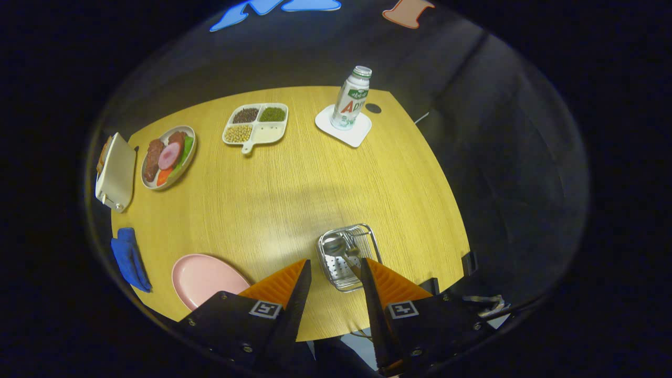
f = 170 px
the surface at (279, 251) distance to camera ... 28 cm
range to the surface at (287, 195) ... 32 cm
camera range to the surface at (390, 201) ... 37 cm
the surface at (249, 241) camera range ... 27 cm
